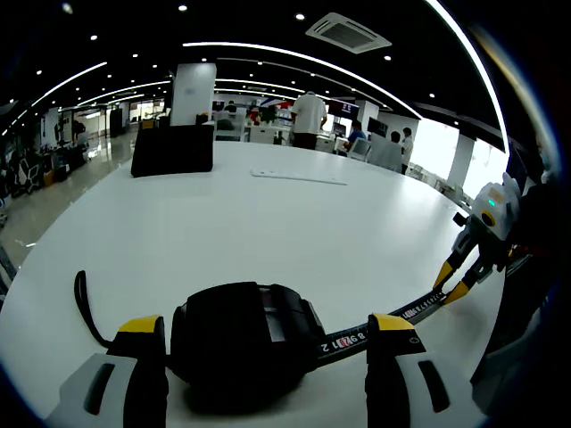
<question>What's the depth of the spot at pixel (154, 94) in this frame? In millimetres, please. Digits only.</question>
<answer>4024</answer>
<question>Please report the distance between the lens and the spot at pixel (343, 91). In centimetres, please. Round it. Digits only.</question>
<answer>500</answer>
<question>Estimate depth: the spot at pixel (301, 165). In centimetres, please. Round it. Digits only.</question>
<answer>60</answer>
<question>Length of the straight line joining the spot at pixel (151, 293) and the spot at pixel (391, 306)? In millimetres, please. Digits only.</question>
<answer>259</answer>
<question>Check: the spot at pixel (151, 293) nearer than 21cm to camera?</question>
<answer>Yes</answer>
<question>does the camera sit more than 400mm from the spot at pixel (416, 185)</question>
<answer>Yes</answer>
